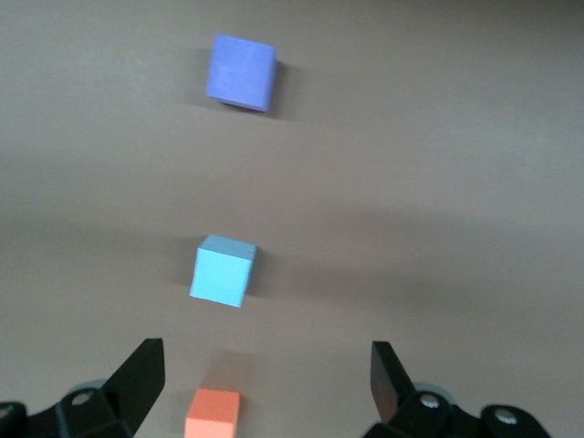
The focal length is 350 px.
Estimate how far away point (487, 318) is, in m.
0.483
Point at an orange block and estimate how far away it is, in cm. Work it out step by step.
Pixel: (213, 415)
Opposite edges: (188, 412), (238, 416)
Apparent span = sqrt((238 - 188)^2 + (416 - 412)^2) = 50 px
Physical span: about 6.6 cm
Distance = focal length * physical span / apparent span = 350 * 6.6 / 50 = 46.2 cm
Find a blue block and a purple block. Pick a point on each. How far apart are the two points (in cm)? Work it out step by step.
Blue block: at (223, 270), depth: about 40.1 cm
Purple block: at (241, 71), depth: about 36.5 cm
Offset in the image plane: about 21.3 cm
Depth offset = 40.1 - 36.5 = 3.6 cm
Distance = sqrt(offset in the image plane^2 + depth offset^2) = sqrt(21.3^2 + 3.6^2) = 21.6 cm
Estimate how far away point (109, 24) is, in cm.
39.8
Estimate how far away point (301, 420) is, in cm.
51.4
